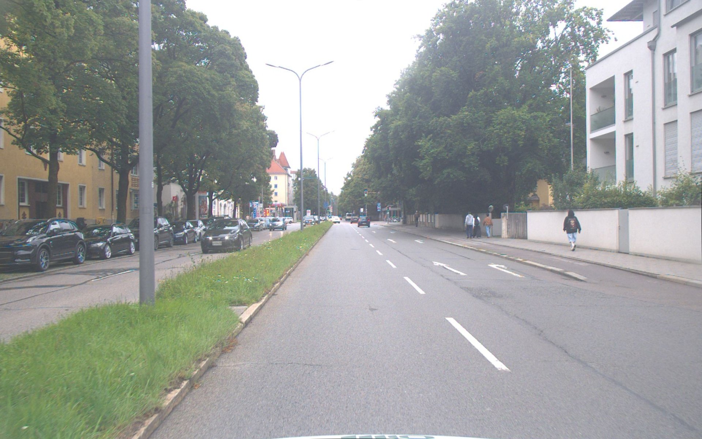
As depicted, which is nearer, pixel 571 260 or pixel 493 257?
pixel 571 260

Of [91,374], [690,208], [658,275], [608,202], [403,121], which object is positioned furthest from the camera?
[403,121]

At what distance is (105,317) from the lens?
6316 millimetres

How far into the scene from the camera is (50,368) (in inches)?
170

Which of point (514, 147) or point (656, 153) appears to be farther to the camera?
point (514, 147)

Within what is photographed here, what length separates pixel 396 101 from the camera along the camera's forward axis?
51.9 m

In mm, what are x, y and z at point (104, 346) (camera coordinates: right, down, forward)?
(-2314, 1147, 5421)

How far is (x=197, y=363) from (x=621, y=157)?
93.8 ft

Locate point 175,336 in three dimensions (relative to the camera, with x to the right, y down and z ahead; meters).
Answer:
(-1.76, 1.11, 5.73)

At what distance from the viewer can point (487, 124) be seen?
4237 cm

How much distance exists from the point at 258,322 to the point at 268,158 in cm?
6101

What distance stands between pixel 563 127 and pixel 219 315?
37.8 meters

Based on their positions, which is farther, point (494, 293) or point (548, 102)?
point (548, 102)

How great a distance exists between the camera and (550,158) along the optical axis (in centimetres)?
4178

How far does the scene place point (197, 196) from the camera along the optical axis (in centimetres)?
5281

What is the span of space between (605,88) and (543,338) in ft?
96.3

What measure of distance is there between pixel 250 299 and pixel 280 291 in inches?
103

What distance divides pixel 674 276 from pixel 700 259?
316 centimetres

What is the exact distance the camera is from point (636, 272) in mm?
16828

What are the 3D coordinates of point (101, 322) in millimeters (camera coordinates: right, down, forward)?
(-2746, 1087, 6356)

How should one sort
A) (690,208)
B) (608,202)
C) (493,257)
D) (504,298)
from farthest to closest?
(608,202)
(493,257)
(690,208)
(504,298)

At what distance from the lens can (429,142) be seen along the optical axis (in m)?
42.3

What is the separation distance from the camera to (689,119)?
23.0 meters
